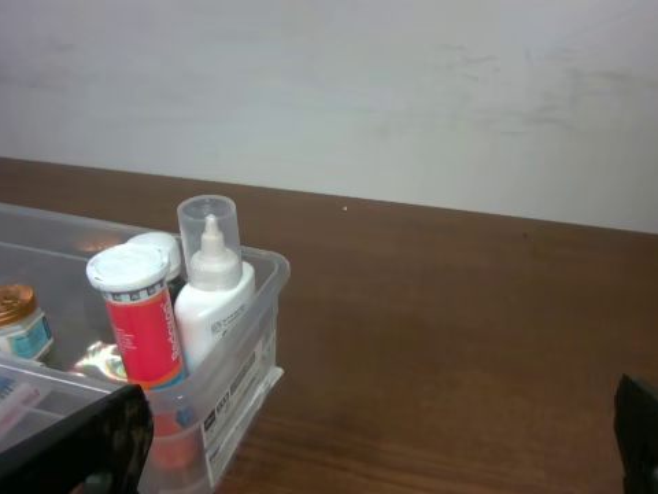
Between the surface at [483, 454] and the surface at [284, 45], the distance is 51.4 centimetres.
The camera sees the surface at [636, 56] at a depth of 48.3 centimetres.
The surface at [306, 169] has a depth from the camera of 64.4 centimetres.
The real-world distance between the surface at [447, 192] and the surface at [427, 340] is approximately 29.7 centimetres.
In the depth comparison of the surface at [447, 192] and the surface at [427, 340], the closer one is the surface at [427, 340].
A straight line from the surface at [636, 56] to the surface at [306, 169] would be 43.4 centimetres long.
